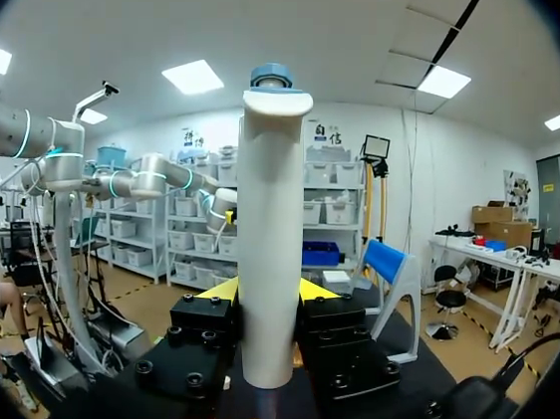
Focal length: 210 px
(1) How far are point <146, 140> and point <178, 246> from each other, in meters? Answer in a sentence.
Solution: I get 2.16 m.
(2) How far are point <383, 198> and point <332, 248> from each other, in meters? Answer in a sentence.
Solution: I get 0.83 m.
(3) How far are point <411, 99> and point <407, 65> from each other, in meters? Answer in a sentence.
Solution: I get 0.79 m.
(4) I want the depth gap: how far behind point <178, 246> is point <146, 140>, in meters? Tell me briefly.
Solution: Roughly 0.71 m.
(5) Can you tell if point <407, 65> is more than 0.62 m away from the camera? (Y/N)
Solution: Y
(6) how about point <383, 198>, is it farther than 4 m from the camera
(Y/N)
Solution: N
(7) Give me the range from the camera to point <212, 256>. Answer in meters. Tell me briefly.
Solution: 2.32 m, roughly.
